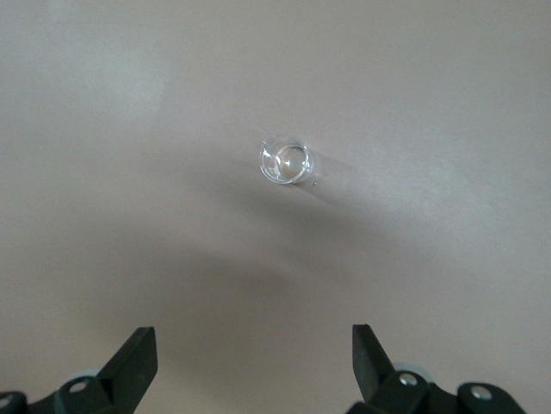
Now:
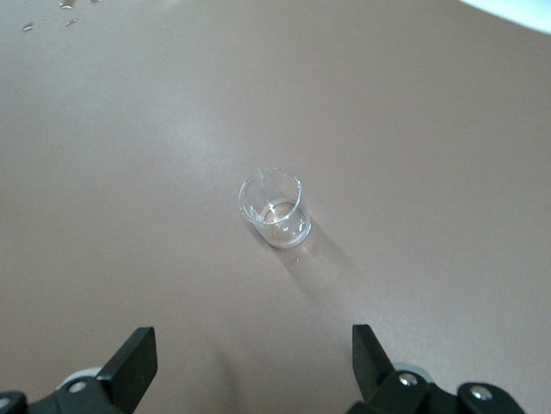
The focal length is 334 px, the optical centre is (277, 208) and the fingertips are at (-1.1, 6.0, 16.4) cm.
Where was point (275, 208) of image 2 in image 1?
[280, 155]
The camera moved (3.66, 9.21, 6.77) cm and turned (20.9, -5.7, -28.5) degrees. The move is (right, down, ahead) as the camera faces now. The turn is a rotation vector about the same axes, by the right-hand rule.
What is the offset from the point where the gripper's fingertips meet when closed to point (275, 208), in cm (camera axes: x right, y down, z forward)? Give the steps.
Same point in image 1: (280, 155)
Lens distortion: small
Without the rotation = (280, 155) rotated by (-20.9, 5.7, 28.5) degrees = (308, 290)
Shift in y = 290 − 208 = 82 px
Pixels from centre = 290 − 208 = 82 px
Depth = (focal length × move down − pixels from centre × move ahead) ÷ shift = (334 × 9.21 − 82 × 6.77) ÷ 82 = (3076.14 − 555.14) ÷ 82 = 2521 ÷ 82 = 30.7 cm
Right of the camera = (x − centre x) × depth ÷ focal length = (275 − 277) × 30.7 ÷ 334 = -0.2 cm
Down from the camera = (y − centre y) × depth ÷ focal length = (208 − 208) × 30.7 ÷ 334 = 0.0 cm
From the fingertips = (right, down, depth) − fingertips = (-0.2, 0.0, 30.7) − (-1.1, 6.0, 16.4) = (0.9, -6.0, 14.3) cm
Between the fingers? no
